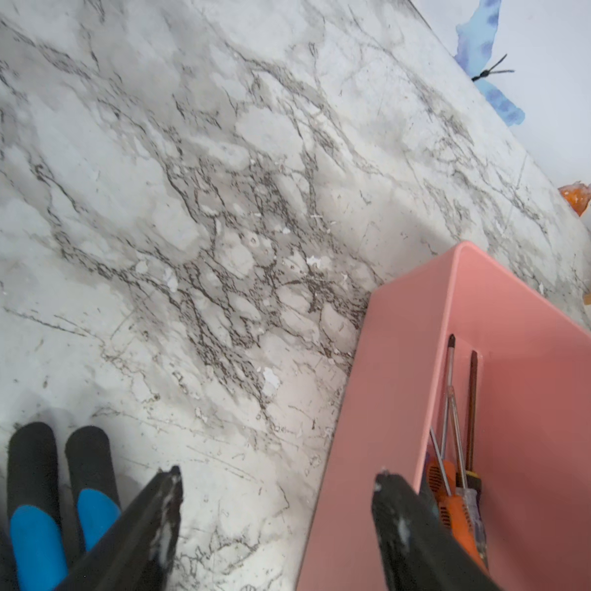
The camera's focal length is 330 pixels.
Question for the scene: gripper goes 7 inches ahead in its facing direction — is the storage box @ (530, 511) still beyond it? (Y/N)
N

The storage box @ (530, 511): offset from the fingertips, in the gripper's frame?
17.4 centimeters right, 13.6 centimeters down, 8.0 centimeters forward

